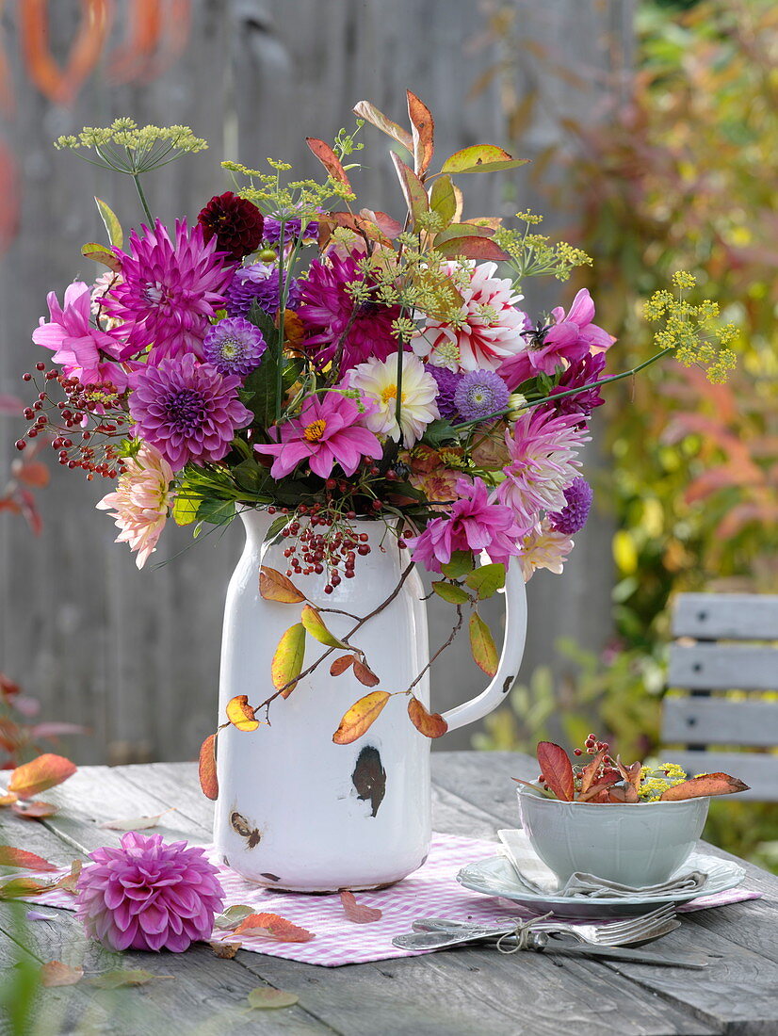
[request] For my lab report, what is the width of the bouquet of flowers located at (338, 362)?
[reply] I'd put it at 44 cm.
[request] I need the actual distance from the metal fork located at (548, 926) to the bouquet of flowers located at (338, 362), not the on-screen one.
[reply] It's about 38 cm.
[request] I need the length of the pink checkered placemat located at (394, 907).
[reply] I'd put the pink checkered placemat located at (394, 907) at 47 cm.
